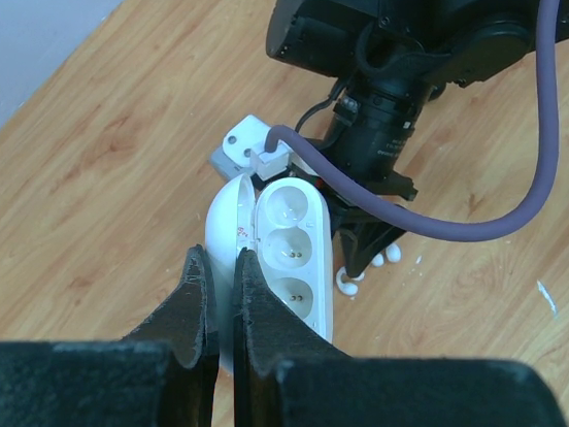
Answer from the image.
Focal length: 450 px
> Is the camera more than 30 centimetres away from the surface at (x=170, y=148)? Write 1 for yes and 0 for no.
1
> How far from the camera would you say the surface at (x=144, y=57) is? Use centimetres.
53.9 centimetres
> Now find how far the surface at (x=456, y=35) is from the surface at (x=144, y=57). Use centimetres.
40.3 centimetres
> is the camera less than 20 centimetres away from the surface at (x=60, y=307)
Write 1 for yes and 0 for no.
0
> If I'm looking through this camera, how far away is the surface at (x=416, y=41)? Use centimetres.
26.8 centimetres
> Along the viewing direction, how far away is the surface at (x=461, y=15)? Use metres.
0.245 metres
